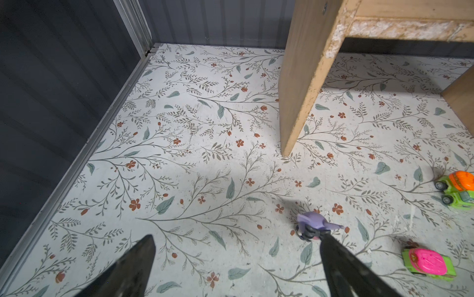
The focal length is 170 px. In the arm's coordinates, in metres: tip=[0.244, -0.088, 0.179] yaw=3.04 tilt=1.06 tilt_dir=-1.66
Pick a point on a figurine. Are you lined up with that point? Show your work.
Figurine: pixel (311, 221)
Where the gripper would land, going straight down: (237, 259)
Gap right in the picture ≈ 0.096 m
Gap up in the picture ≈ 0.036 m
Picture right, in the arm's axes = (cos(yaw), sin(yaw)) = (cos(3.04), sin(3.04)) = (-0.995, 0.101)
Picture up, in the arm's axes = (-sin(yaw), cos(yaw)) = (-0.101, -0.995)
Move = gap right · picture right + gap up · picture up = 0.096 · (-0.995, 0.101) + 0.036 · (-0.101, -0.995) = (-0.099, -0.026) m
Goal = tip + move = (0.244, -0.088) + (-0.099, -0.026) = (0.145, -0.114) m
Length of the move = √((-0.099)² + (-0.026)²) = 0.102 m
Lined up (within 0.02 m)? 0.102 ≥ 0.02, so no
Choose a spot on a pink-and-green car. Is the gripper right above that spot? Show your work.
Pink-and-green car: pixel (425, 262)
Where the gripper would land, going straight down: (237, 259)
Gap right in the picture ≈ 0.234 m
Gap up in the picture ≈ -0.006 m
Picture right, in the arm's axes = (cos(yaw), sin(yaw)) = (cos(3.04), sin(3.04)) = (-0.995, 0.101)
Picture up, in the arm's axes = (-sin(yaw), cos(yaw)) = (-0.101, -0.995)
Move = gap right · picture right + gap up · picture up = 0.234 · (-0.995, 0.101) + (-0.006) · (-0.101, -0.995) = (-0.232, 0.030) m
Goal = tip + move = (0.244, -0.088) + (-0.232, 0.030) = (0.012, -0.058) m
Length of the move = √((-0.232)² + 0.030²) = 0.234 m
Lined up (within 0.02 m)? 0.234 ≥ 0.02, so no
